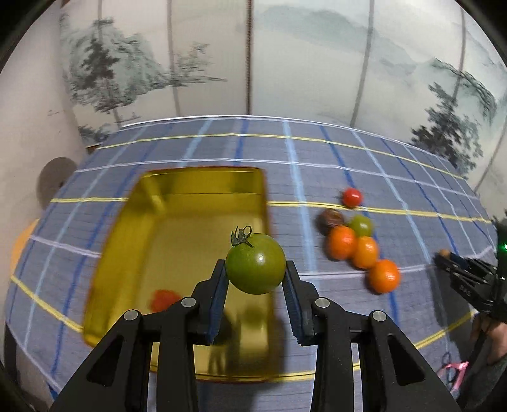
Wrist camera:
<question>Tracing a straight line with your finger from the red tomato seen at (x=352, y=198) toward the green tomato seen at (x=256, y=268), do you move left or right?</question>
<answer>Left.</answer>
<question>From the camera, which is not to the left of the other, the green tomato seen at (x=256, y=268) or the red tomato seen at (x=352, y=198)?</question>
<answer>The red tomato.</answer>
